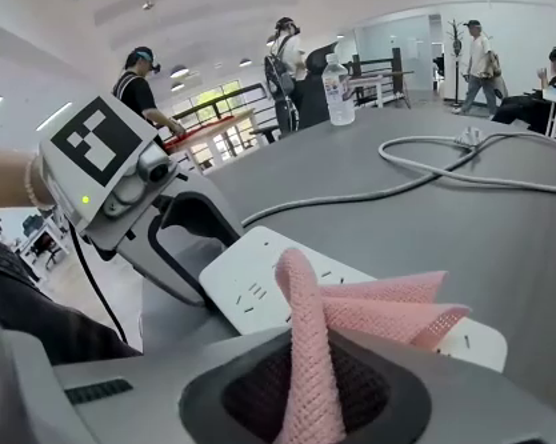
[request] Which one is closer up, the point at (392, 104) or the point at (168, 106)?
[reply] The point at (392, 104).
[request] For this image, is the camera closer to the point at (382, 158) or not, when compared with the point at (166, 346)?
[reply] Nope.
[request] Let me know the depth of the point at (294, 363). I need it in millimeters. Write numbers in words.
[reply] Seventy-six millimetres.
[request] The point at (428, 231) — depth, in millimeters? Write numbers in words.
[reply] One hundred sixty-five millimetres.
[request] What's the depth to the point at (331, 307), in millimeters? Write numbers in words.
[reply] One hundred eleven millimetres.
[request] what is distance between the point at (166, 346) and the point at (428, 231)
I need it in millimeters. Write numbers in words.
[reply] Two hundred eighty-two millimetres.
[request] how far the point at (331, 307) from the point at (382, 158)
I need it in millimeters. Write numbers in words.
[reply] Two hundred ninety-eight millimetres.
